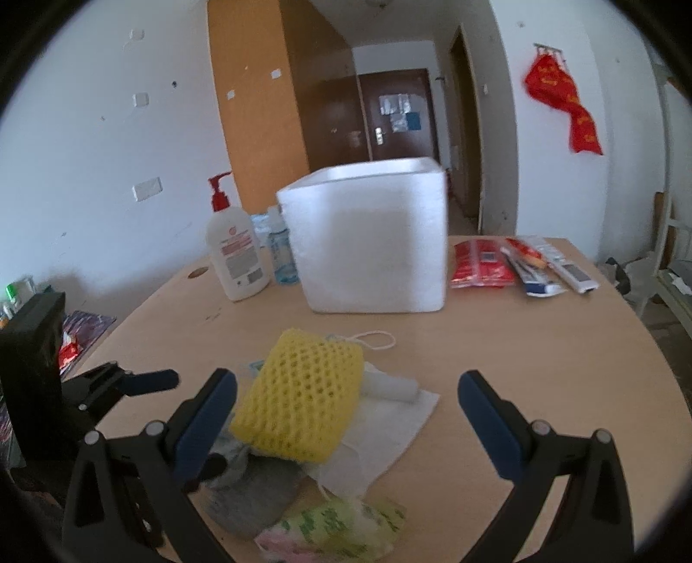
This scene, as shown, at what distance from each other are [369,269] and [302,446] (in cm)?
19.8

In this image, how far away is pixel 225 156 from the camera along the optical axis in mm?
1533

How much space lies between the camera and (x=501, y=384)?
19.9 cm

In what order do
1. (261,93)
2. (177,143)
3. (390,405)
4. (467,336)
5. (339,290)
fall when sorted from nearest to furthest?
(390,405), (467,336), (339,290), (177,143), (261,93)

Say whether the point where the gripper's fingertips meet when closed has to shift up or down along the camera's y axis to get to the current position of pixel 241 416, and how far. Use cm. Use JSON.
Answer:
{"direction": "down", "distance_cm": 3.8}

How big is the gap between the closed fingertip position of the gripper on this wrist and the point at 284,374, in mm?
69

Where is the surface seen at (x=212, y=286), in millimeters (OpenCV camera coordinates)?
(-263, -16, 474)

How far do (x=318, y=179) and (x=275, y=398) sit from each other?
0.940 ft

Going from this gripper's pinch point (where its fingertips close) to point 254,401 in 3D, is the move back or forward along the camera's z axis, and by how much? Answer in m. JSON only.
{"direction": "forward", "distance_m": 0.024}

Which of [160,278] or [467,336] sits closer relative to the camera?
[467,336]

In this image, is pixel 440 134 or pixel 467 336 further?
pixel 440 134

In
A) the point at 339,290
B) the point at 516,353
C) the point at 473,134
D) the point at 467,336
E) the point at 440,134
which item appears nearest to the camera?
the point at 516,353

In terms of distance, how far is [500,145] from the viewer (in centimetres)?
131.9

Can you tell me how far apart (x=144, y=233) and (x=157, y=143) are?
50.3cm

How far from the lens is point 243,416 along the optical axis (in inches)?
5.60

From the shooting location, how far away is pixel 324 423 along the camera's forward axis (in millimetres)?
143

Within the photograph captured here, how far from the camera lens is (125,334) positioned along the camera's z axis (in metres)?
0.38

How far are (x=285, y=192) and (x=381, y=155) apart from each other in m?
3.86

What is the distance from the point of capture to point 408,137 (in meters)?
3.30

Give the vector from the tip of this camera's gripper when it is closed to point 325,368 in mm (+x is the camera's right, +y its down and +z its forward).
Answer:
(-17, 16, 55)

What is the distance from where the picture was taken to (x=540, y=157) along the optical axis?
3.407 feet

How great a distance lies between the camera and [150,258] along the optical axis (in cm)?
106.3

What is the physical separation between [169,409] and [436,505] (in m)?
0.28

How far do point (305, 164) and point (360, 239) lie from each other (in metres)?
1.49

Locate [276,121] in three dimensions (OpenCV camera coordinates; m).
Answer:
(-0.443, -1.093, 1.377)

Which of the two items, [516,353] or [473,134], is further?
[473,134]

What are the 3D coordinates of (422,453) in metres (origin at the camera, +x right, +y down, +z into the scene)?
(0.056, 0.117, 0.166)
